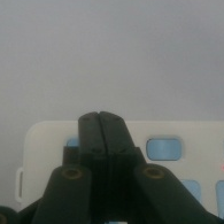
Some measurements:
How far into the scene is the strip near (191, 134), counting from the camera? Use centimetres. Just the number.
14.1
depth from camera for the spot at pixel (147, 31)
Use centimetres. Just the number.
18.6
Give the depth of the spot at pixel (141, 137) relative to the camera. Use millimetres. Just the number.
138
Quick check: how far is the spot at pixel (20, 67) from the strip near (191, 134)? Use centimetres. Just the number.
11.8
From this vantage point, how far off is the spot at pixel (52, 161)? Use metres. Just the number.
0.129
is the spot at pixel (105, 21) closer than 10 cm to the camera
nope
